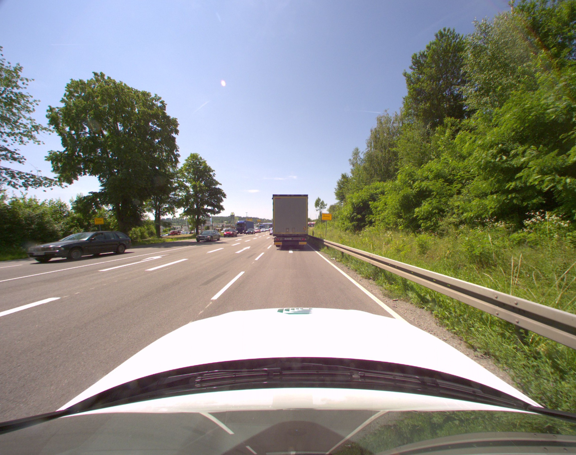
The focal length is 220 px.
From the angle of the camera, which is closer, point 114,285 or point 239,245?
point 114,285

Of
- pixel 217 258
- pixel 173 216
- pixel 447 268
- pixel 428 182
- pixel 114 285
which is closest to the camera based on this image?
pixel 114 285

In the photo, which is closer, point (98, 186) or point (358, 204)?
point (358, 204)

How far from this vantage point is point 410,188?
43.9ft

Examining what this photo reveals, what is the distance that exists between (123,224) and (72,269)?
20.4 meters

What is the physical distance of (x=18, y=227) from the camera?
1688 cm

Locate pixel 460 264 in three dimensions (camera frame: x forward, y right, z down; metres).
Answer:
(6.53, 5.09, 1.14)

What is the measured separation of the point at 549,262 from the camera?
15.9 ft

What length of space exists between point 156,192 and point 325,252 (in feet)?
71.6

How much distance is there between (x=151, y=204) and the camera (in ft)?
130

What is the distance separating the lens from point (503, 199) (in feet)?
22.4

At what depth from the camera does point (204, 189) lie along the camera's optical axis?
43.3 metres

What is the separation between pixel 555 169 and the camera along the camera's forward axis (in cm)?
598

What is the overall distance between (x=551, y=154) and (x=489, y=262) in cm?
319

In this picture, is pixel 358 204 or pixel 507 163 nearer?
pixel 507 163

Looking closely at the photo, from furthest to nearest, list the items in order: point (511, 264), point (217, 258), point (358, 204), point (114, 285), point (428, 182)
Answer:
point (358, 204) > point (428, 182) > point (217, 258) > point (114, 285) > point (511, 264)

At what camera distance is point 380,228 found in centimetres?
1510

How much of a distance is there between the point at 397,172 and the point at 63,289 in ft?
49.5

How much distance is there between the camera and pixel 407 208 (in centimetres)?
1271

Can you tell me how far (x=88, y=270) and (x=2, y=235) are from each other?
15.8 metres

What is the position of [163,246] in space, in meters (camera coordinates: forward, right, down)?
(20.72, -12.32, 1.89)

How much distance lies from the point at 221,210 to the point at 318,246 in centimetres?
4196

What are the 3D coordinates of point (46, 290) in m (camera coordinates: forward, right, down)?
(5.52, -6.30, 1.61)
